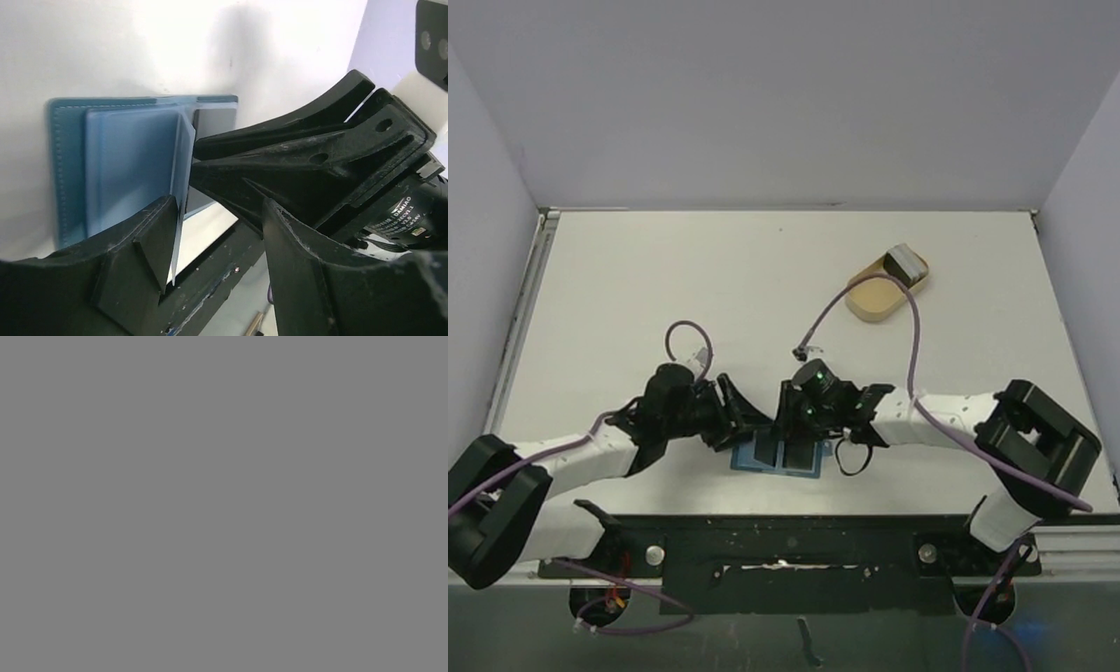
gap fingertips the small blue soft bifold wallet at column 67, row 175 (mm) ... 76
